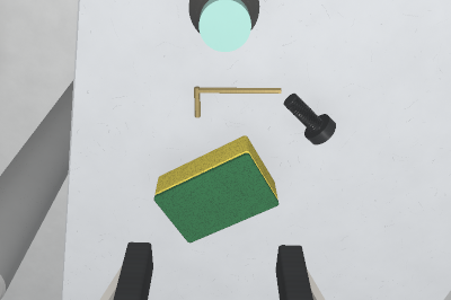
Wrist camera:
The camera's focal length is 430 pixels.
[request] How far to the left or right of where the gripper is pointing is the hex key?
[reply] Right 0.3 in
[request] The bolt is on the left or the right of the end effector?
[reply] Right
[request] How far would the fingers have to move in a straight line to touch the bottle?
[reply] 6.2 in
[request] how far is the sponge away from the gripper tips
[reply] 11.9 in
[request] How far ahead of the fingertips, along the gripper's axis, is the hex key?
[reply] 11.3 in
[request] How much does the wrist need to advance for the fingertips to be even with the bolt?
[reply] 10.6 in
